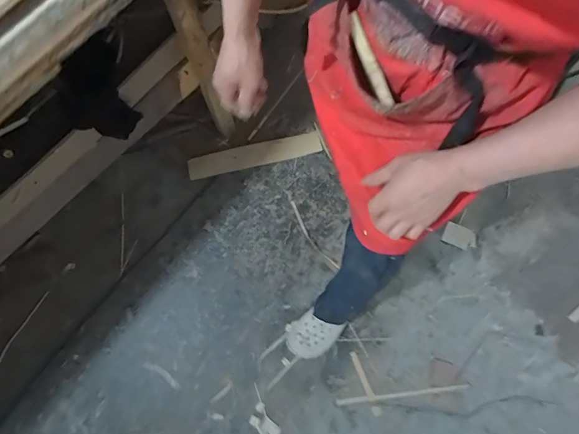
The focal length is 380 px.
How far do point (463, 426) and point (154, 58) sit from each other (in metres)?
1.192

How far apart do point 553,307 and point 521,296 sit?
0.084m

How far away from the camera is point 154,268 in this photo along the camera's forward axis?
3.789ft

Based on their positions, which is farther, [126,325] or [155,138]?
[155,138]

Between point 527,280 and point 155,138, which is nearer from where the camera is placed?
point 527,280

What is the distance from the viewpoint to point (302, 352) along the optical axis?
1.048m

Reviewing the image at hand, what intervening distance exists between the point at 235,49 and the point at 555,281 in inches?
42.75

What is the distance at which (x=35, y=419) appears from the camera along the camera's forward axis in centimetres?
104.2

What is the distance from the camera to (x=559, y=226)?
1128mm

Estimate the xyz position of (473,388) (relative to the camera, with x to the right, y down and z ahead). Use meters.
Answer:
(0.489, 0.456, 1.013)

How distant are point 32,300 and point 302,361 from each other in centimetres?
81.3

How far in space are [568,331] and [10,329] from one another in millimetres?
1574

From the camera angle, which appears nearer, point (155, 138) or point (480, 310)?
point (480, 310)

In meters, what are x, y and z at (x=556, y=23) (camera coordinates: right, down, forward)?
(0.177, -0.128, 0.253)

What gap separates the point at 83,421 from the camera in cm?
104.1

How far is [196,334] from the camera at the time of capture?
3.632 ft

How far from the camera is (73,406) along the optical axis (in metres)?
1.049

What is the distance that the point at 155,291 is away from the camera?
113.4cm

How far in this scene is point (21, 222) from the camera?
2.903 feet

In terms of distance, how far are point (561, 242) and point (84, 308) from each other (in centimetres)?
141.3

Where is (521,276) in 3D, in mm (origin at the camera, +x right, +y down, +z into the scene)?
(667, 171, 1096)
